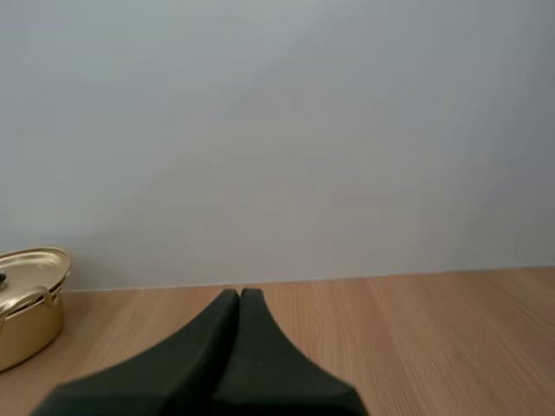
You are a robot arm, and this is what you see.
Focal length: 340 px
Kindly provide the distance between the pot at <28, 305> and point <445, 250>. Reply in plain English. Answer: My estimate is 0.54 m.
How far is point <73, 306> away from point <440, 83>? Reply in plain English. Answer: Close to 0.60 m.
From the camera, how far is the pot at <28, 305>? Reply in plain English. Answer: Depth: 0.38 m.
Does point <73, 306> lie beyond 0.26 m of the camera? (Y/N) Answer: Y
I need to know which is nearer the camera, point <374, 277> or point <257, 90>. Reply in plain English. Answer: Closer: point <257, 90>
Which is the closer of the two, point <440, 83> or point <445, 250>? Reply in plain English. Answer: Should be point <440, 83>.
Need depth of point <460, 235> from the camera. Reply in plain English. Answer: 0.48 m or so.
